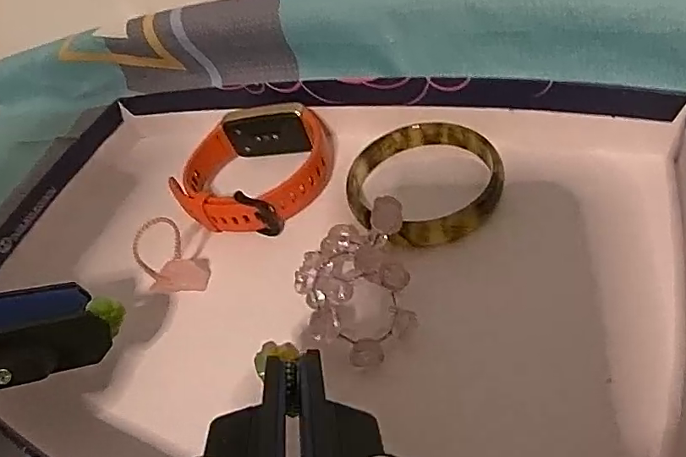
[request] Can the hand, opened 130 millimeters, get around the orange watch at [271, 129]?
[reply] yes
